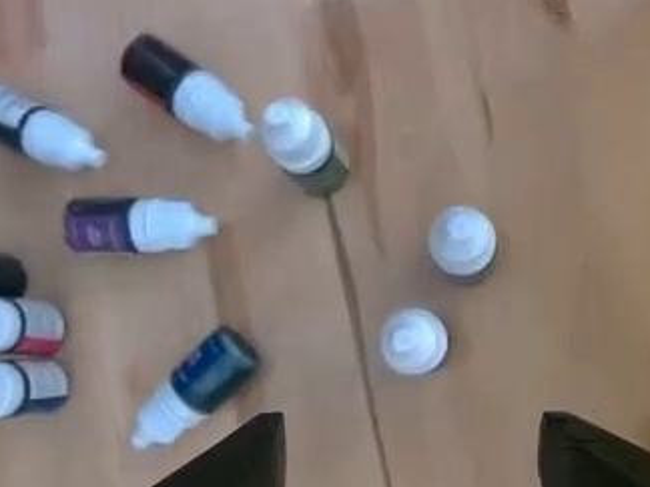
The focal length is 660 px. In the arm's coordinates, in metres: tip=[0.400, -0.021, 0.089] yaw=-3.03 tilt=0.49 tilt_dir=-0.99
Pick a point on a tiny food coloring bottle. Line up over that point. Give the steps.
Tiny food coloring bottle: at (217, 369)
Where the gripper would land: (468, 420)
Error right in the picture: about -0.074 m
Error up in the picture: about 0.015 m
Picture right, in the arm's axes = (cos(yaw), sin(yaw)) = (cos(-3.03), sin(-3.03)) = (-0.994, -0.111)
Picture up, in the arm's axes = (-sin(yaw), cos(yaw)) = (0.111, -0.994)
Move = error right * picture right + error up * picture up = -0.074 * (-0.994, -0.111) + 0.015 * (0.111, -0.994) = (0.075, -0.007) m
New position = tip + move = (0.400, -0.021) + (0.075, -0.007) = (0.475, -0.028) m
Distance to move = sqrt(0.075^2 + (-0.007)^2) = 0.075 m
Lined up before moving (within 0.02 m)? 0.075 >= 0.02, so no
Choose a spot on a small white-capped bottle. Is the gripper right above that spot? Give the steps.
Small white-capped bottle: at (13, 121)
Where the gripper would land: (468, 420)
Error right in the picture: about -0.146 m
Error up in the picture: about 0.098 m
Picture right, in the arm's axes = (cos(yaw), sin(yaw)) = (cos(-3.03), sin(-3.03)) = (-0.994, -0.111)
Picture up, in the arm's axes = (-sin(yaw), cos(yaw)) = (0.111, -0.994)
Move = error right * picture right + error up * picture up = -0.146 * (-0.994, -0.111) + 0.098 * (0.111, -0.994) = (0.156, -0.081) m
New position = tip + move = (0.400, -0.021) + (0.156, -0.081) = (0.556, -0.102) m
Distance to move = sqrt(0.156^2 + (-0.081)^2) = 0.176 m
Lined up (within 0.02 m)? 0.176 >= 0.02, so no
